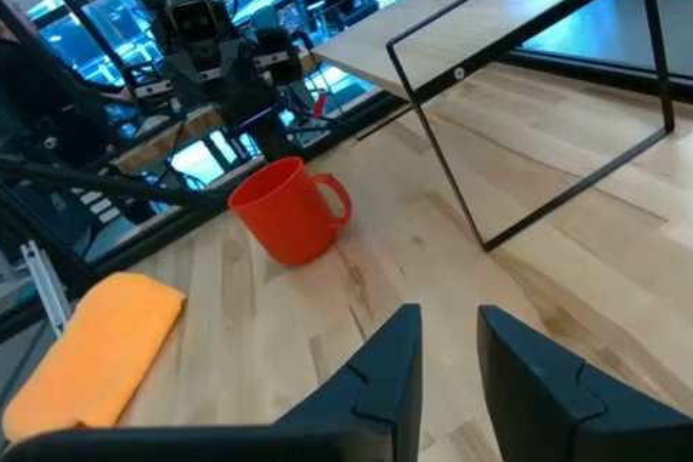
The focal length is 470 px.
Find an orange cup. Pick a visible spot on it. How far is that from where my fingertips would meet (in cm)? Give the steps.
Where the fingertips would meet: at (461, 323), depth ≈ 10.9 cm
Orange cup: at (277, 202), depth ≈ 45.4 cm
Forward = object depth - fingertip depth = 45.4 - 10.9 = 34.5 cm
Right of the fingertips ≈ -14.6 cm
Down from the fingertips ≈ -5.9 cm
Total distance = √(forward² + right² + down²) = √(34.5² + (-14.6)² + (-5.9)²) = 37.9 cm
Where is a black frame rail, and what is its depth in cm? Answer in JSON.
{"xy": [467, 67], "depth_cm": 31.8}
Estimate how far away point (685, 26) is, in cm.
259.2
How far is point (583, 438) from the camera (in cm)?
5.9
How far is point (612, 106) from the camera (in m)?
0.484
